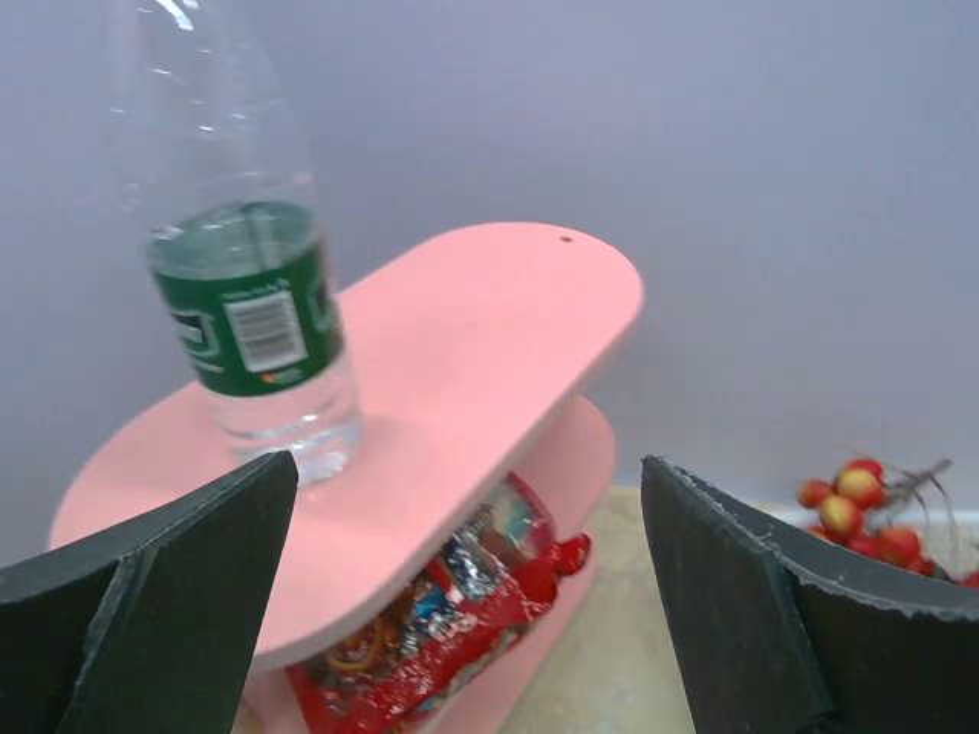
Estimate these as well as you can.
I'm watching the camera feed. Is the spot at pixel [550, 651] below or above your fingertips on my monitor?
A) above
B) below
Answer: B)
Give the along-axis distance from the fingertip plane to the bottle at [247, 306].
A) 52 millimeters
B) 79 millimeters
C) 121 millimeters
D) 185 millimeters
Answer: B)
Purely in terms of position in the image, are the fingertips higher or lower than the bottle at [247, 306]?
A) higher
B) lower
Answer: B)
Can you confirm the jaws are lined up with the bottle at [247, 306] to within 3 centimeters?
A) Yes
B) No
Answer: B)
